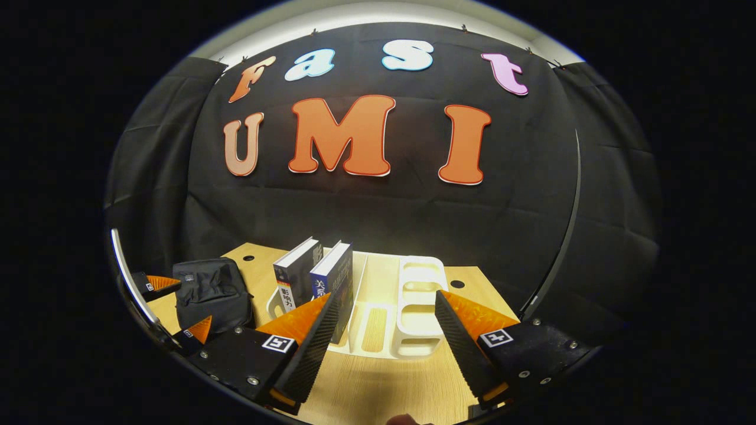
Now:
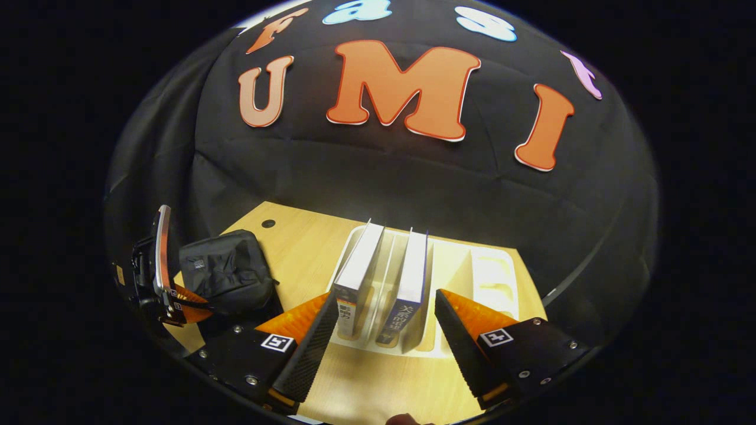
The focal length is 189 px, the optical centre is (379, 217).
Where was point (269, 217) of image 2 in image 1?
[249, 254]
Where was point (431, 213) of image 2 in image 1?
[381, 241]
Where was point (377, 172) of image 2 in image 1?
[329, 209]
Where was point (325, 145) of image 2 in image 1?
[289, 191]
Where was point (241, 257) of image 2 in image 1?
[224, 275]
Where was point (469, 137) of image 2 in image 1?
[394, 170]
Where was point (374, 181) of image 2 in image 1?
[329, 218]
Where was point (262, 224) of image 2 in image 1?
[243, 258]
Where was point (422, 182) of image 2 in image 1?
[365, 214]
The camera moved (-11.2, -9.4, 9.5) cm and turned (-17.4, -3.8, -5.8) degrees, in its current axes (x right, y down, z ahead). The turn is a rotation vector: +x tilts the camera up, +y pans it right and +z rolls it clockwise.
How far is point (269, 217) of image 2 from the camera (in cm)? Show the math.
Same point in image 1: (249, 254)
Lens distortion: too large to triangulate
Depth by eye ≈ 65.4 cm
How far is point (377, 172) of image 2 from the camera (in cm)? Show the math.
Same point in image 1: (329, 209)
Lens distortion: too large to triangulate
Depth by eye ≈ 52.0 cm
